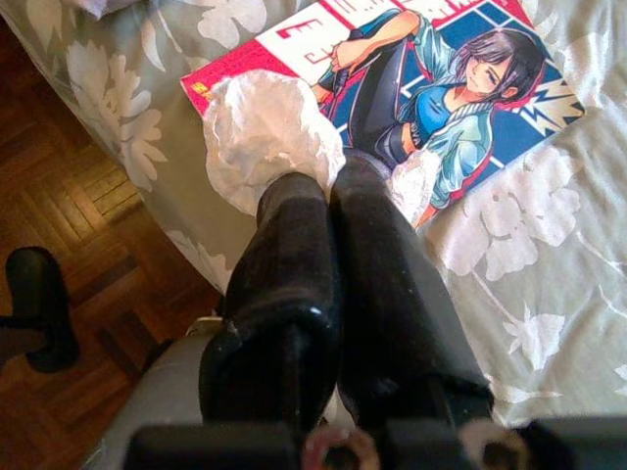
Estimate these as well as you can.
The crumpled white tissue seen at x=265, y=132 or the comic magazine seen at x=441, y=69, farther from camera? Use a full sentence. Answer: In terms of distance to the camera, between the crumpled white tissue seen at x=265, y=132 and the comic magazine seen at x=441, y=69 the larger belongs to the comic magazine.
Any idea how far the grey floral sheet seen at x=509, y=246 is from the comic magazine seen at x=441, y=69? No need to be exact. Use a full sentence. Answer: The distance separating the grey floral sheet seen at x=509, y=246 and the comic magazine seen at x=441, y=69 is roughly 12 cm.
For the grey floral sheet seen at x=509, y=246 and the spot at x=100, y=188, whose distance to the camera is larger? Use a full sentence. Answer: Of the grey floral sheet seen at x=509, y=246 and the spot at x=100, y=188, the more distant from the viewpoint is the spot at x=100, y=188.
